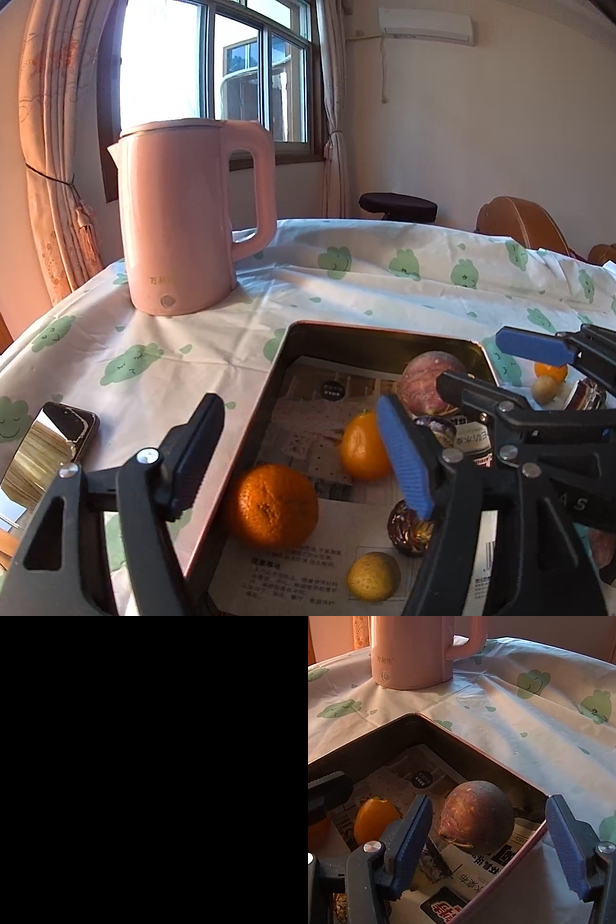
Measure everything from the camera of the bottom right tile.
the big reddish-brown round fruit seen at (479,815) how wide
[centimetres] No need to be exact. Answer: Looks like 4 centimetres.
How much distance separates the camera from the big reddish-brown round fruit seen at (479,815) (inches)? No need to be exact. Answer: Around 5 inches.
